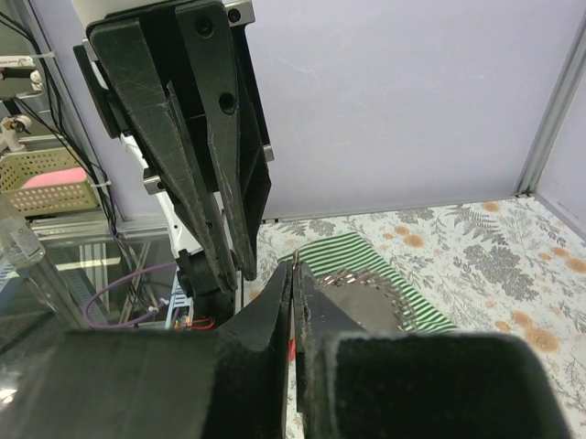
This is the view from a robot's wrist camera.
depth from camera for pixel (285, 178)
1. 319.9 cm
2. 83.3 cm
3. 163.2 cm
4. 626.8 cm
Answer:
2.
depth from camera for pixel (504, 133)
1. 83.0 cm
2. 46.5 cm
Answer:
1.
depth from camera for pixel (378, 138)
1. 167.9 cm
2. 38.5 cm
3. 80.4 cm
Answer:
3.
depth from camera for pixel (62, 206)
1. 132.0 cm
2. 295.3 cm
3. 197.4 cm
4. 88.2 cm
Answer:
4.
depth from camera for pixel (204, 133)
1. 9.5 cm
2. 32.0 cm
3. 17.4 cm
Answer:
3.
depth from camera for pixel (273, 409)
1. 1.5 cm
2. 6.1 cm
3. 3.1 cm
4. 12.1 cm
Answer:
2.
